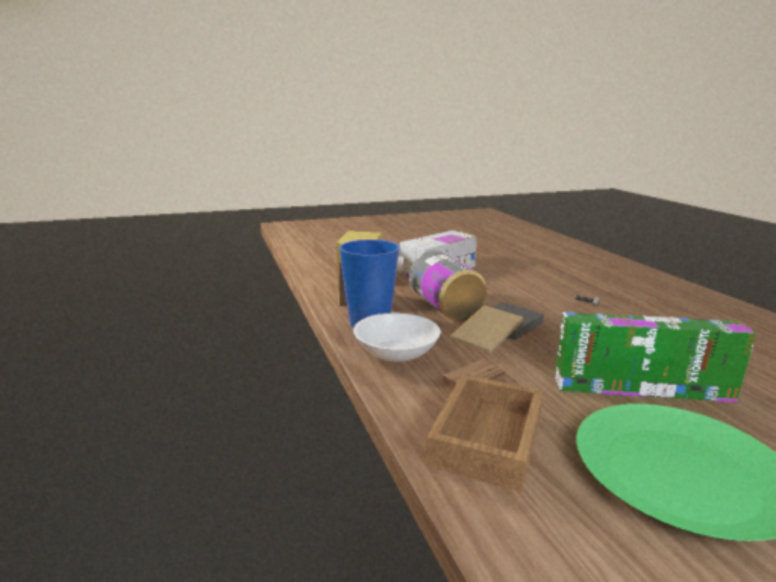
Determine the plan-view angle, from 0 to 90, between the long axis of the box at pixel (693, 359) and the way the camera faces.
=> 84°.
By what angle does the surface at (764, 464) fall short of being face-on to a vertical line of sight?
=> 23°.
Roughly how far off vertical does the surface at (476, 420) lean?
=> 90°.
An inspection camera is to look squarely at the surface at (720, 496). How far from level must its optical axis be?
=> 90°.
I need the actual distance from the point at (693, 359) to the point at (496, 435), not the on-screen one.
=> 8.9 in.
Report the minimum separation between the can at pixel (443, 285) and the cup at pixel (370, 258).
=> 2.1 in.
